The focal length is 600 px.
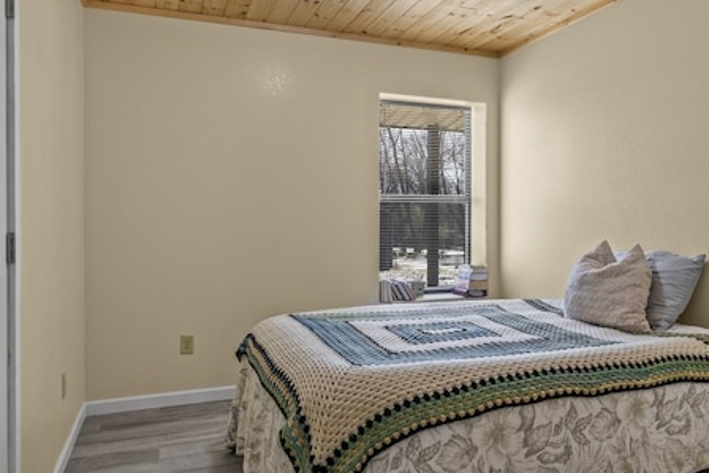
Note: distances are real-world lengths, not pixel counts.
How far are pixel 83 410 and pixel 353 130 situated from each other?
2.39 meters

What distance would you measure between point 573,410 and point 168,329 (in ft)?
8.61

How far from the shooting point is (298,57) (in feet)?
13.2

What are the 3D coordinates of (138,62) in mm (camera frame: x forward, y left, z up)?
(3751, 1300, 1058)

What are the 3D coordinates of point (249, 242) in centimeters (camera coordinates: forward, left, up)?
(397, 68, -4)

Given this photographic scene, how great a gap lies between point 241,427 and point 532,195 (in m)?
2.46

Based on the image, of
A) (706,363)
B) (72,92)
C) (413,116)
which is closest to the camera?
(706,363)

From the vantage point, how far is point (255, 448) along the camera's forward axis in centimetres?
246

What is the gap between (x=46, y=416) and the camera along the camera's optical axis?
8.28 feet

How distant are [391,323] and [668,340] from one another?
120cm

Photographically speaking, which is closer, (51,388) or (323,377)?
(323,377)

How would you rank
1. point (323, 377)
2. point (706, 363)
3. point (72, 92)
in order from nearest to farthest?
point (323, 377) < point (706, 363) < point (72, 92)

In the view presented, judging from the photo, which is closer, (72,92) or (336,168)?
(72,92)

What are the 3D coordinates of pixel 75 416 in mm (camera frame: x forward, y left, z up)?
(3321, 1461, -949)

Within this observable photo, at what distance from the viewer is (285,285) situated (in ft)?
13.3

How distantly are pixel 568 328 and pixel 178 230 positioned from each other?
7.95ft

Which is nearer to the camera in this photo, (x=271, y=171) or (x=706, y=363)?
(x=706, y=363)

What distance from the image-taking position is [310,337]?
8.10 ft

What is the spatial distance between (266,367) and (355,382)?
67 centimetres

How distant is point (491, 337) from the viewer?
251cm

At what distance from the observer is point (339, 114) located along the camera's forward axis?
414 centimetres

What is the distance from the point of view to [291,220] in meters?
4.05

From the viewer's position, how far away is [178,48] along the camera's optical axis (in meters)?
3.81
